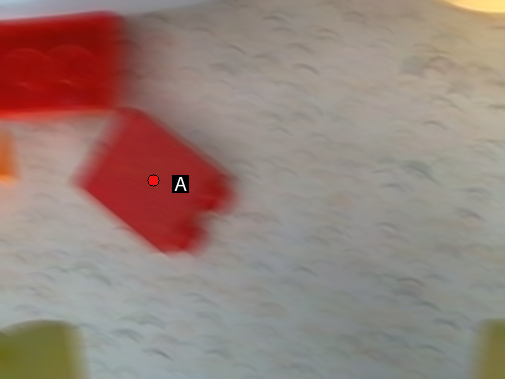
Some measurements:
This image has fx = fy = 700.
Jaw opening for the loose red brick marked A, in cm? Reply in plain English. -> The loose red brick marked A measures 4.1 cm across.
